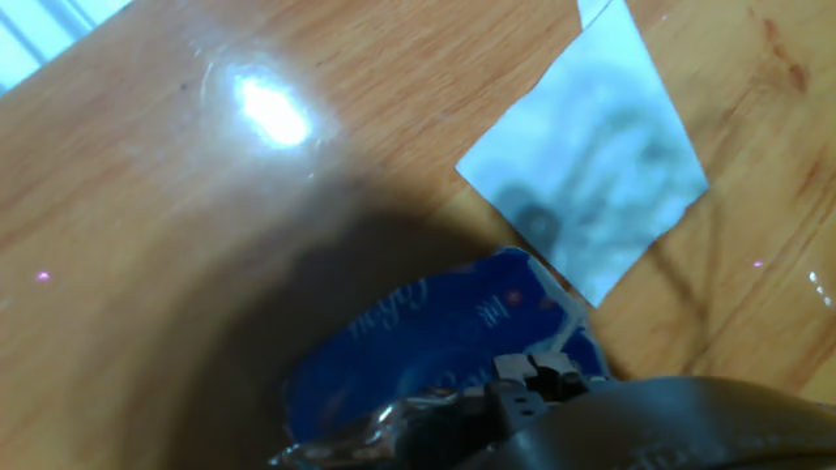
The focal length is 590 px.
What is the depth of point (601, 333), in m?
0.342
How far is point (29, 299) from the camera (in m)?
0.269
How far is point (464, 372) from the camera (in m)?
0.283
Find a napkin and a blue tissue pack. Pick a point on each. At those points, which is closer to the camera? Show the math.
Napkin: at (581, 165), depth ≈ 32.6 cm
Blue tissue pack: at (491, 308), depth ≈ 29.0 cm
Comparison: 29.0 < 32.6
Answer: blue tissue pack
